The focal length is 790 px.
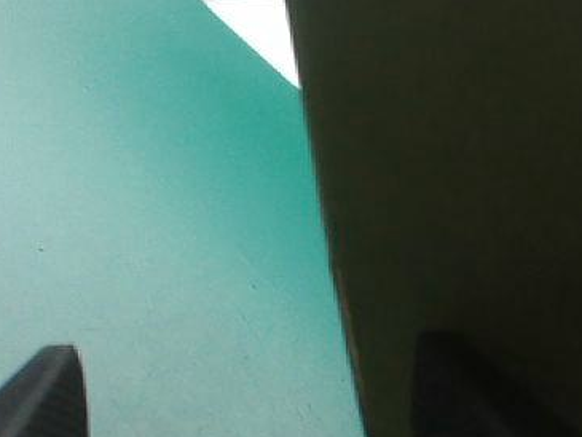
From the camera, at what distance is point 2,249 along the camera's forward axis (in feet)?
1.68

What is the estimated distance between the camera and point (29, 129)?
0.62 m

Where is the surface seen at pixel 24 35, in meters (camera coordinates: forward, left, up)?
(0.718, 0.248, 0.171)

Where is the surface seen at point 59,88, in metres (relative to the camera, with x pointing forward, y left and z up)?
(0.683, 0.204, 0.115)

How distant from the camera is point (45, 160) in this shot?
0.60 meters

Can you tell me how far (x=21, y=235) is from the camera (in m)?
0.53

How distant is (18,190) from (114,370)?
6.56 inches

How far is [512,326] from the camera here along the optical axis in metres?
0.11

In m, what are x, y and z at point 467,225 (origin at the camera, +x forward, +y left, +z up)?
(0.106, -0.023, -0.001)

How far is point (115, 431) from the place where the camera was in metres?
0.45

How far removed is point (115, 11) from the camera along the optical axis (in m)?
0.84

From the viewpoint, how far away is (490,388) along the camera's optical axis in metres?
0.10

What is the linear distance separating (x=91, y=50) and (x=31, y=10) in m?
0.07

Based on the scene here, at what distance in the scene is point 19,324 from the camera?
18.77 inches
